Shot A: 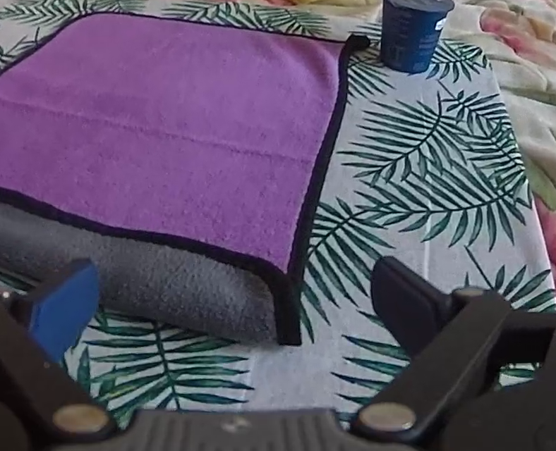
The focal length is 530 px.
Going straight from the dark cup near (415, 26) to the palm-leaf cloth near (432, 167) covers 14.2 cm.
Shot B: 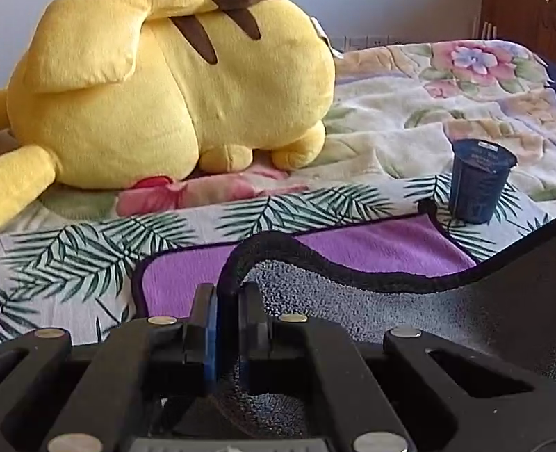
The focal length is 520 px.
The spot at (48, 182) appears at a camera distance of 48.6 cm.
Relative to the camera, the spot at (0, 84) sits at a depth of 138.8 cm.
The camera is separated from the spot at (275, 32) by 55.3 cm.
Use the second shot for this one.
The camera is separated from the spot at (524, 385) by 7.7 cm.
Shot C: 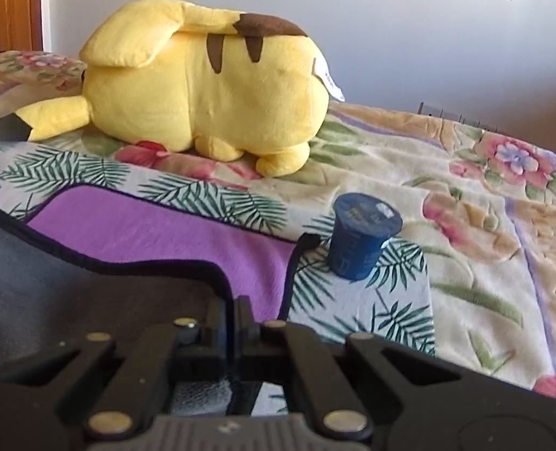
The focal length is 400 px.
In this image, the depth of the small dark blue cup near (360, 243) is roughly 35.9 cm.
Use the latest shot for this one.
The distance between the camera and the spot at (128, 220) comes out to 39.7 cm.
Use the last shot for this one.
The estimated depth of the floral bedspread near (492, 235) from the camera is 53.2 cm.
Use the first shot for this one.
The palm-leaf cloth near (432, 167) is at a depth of 34.9 cm.
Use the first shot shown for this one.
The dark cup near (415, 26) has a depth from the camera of 41.0 cm.
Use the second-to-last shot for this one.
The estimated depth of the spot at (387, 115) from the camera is 76.1 cm.
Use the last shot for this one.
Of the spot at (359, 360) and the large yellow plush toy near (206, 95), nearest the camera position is the spot at (359, 360).
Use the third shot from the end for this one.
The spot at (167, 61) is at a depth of 42.0 cm.
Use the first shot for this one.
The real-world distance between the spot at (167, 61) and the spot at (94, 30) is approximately 10.6 cm.
